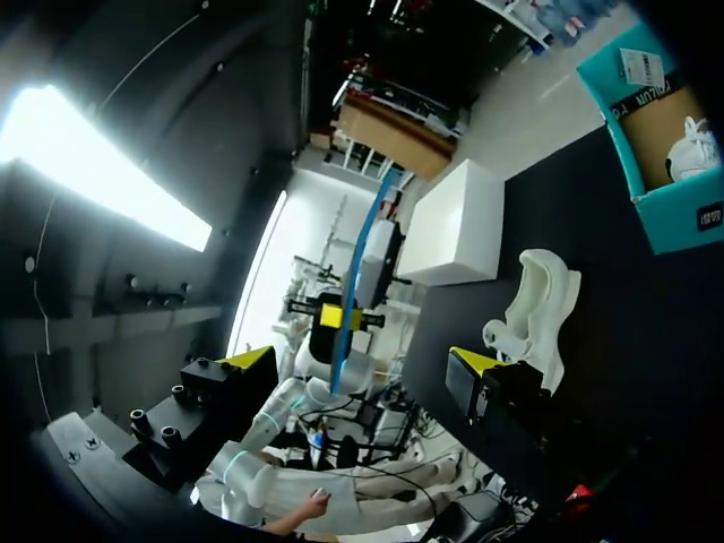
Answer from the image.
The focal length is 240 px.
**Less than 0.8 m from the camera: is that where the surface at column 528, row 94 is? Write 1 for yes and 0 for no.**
0

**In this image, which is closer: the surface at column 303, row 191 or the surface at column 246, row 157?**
Going with the surface at column 246, row 157.

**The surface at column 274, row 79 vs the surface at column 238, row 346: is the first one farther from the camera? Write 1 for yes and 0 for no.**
0

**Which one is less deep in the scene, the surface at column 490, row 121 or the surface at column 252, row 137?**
It's the surface at column 490, row 121.

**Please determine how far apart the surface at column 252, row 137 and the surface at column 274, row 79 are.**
They're about 1.19 m apart.

